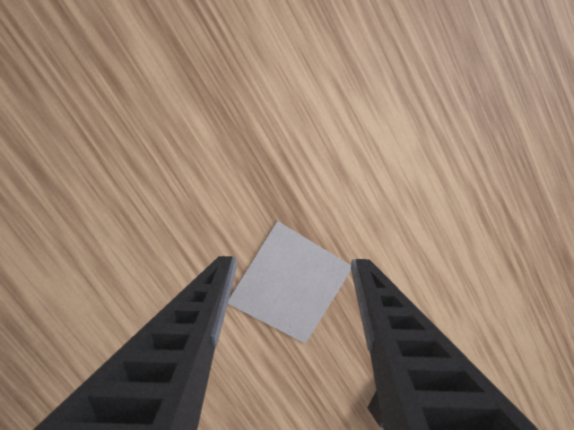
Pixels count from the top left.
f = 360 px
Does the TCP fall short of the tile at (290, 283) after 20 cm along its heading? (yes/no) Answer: no
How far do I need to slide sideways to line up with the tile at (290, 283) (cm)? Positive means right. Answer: -0.3
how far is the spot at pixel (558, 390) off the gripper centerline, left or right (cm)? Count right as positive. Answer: 23.2
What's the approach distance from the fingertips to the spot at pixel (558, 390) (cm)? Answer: 11.1
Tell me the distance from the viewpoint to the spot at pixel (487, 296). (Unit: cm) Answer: 28.4
